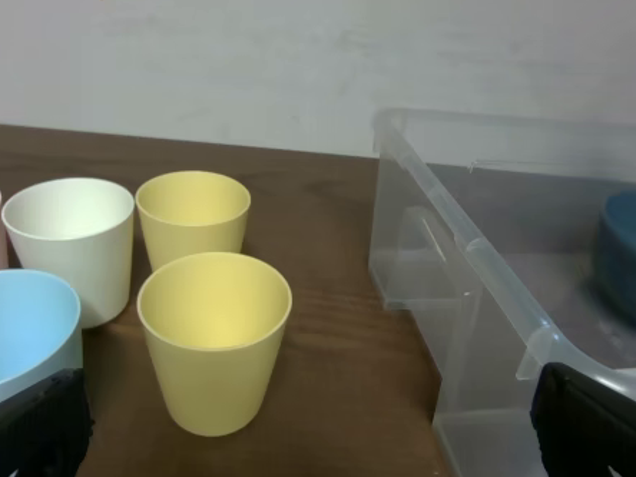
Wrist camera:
(1) Moving a pointer leftward across the image, is the yellow cup at (215, 298) reached after the pale white cup at (68, 217)? Format: JSON
Solution: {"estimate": "no"}
(2) Were the wrist camera rolled upside down about its lens axis, would the yellow cup at (215, 298) show up to the right or left of the pale white cup at (68, 217)? Format: JSON
Solution: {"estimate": "left"}
